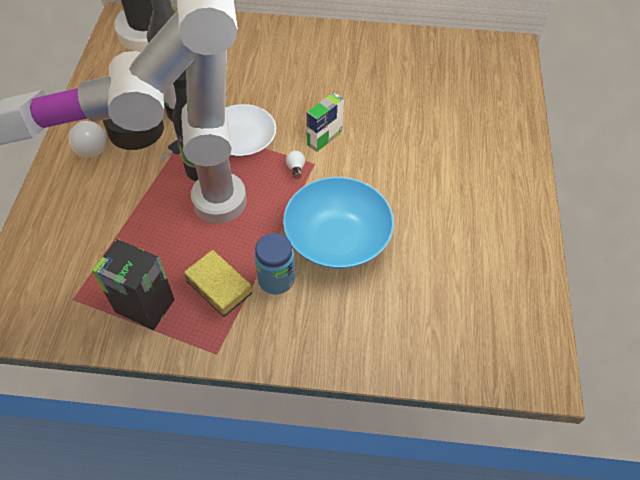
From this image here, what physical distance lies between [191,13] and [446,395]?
0.639 m

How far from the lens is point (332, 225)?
112.9cm

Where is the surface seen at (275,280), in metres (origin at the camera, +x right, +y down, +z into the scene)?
(-0.070, 0.063, 1.012)

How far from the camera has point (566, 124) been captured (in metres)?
2.460

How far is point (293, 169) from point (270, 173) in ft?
0.162

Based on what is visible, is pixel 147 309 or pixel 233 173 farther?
pixel 233 173

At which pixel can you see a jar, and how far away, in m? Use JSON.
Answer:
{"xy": [274, 263], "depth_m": 0.975}

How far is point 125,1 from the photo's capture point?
4.298 feet

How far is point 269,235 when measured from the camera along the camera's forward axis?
1002mm

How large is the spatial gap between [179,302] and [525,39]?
0.942 meters

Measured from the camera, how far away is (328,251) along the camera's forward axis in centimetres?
109.9

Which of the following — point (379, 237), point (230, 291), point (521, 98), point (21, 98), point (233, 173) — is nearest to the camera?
point (21, 98)

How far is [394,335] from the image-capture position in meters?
1.018

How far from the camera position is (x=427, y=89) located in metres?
1.325

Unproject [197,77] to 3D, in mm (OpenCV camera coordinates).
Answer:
(-167, -222, 883)

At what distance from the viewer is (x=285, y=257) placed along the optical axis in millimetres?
980

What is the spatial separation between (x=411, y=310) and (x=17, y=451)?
1.949 feet

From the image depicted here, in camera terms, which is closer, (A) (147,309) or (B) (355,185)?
(A) (147,309)
